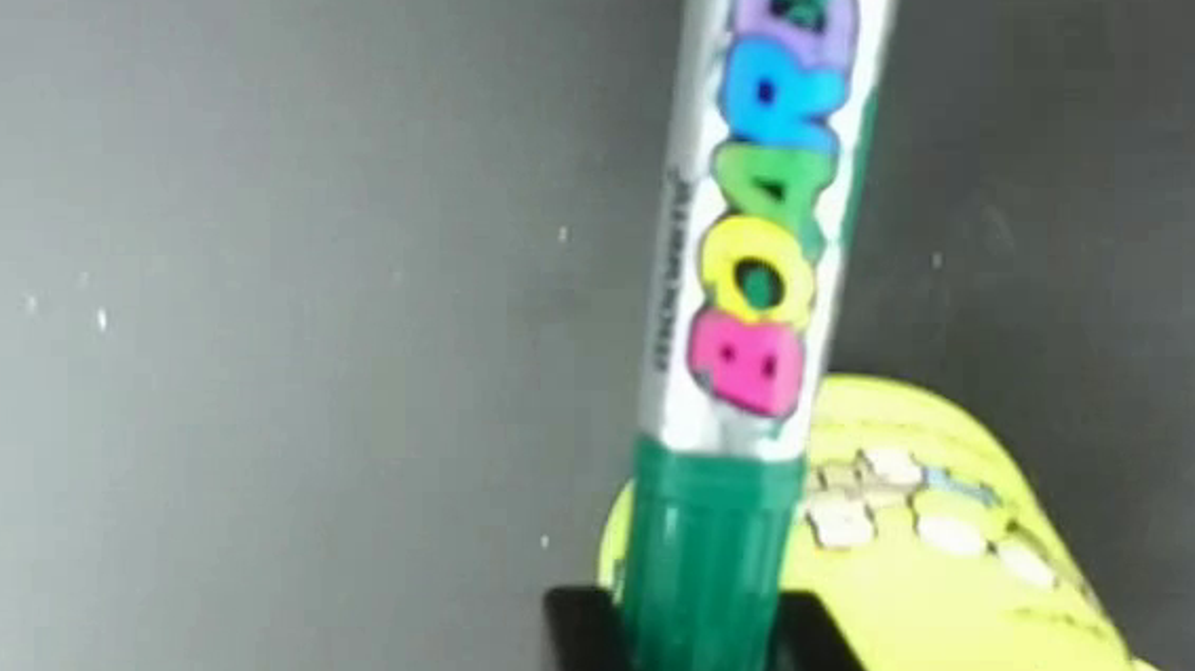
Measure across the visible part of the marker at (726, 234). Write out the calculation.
Physical size ≈ 1.6 cm
Edge pixels: (662, 225), (844, 252)
Apparent size = √((844 − 662)² + (252 − 225)²) = 184 px
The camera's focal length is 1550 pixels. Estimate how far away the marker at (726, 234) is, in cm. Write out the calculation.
Distance from the camera = focal length × physical size ÷ apparent size = 1550 × 1.6 ÷ 184 = 13.5 cm
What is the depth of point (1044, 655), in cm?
21.7
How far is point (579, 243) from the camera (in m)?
0.273
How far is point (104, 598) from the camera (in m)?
0.320
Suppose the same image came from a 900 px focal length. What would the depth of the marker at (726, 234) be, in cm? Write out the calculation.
Distance from the camera = focal length × physical size ÷ apparent size = 900 × 1.6 ÷ 184 = 7.8 cm
